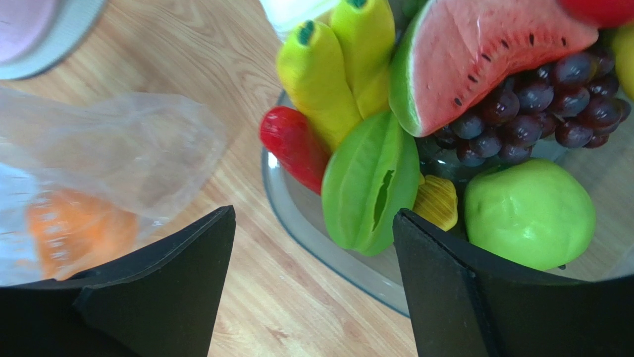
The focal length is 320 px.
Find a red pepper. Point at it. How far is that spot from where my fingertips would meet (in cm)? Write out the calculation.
Where the fingertips would meet: at (311, 214), depth ≈ 14.9 cm
Red pepper: at (294, 145), depth ≈ 20.0 cm
Forward = object depth - fingertip depth = 20.0 - 14.9 = 5.1 cm
Right of the fingertips ≈ -1.1 cm
Down from the fingertips ≈ -3.7 cm
Total distance = √(forward² + right² + down²) = √(5.1² + (-1.1)² + (-3.7)²) = 6.4 cm
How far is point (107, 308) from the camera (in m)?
0.060
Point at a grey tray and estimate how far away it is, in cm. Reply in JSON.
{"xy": [312, 223], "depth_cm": 23.2}
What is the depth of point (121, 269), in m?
0.078
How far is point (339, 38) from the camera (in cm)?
14.6
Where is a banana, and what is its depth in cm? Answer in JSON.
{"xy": [335, 67], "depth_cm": 15.9}
